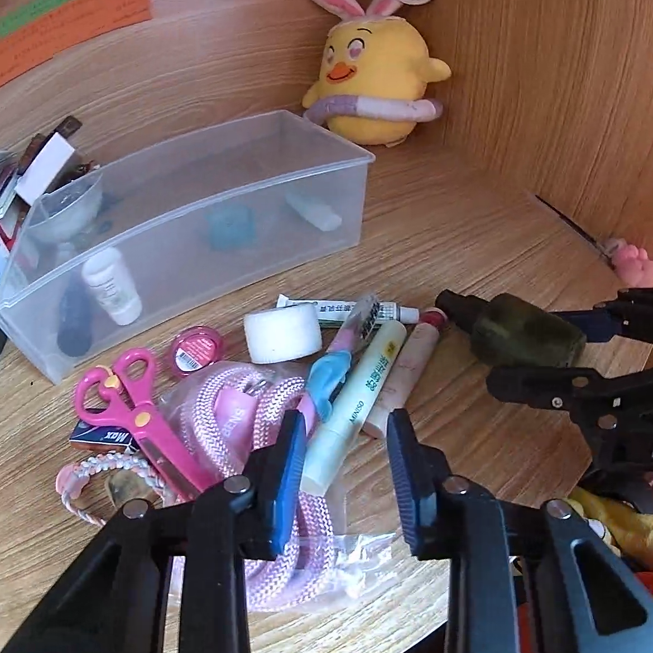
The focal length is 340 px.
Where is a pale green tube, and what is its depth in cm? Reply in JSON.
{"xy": [334, 437], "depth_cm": 12.8}
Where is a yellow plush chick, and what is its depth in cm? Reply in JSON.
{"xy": [380, 57], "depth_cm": 28.0}
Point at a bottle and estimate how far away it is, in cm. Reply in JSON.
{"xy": [420, 344], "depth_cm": 18.1}
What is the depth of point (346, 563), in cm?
11.0
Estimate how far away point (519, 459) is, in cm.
15.3
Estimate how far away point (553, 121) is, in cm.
26.2
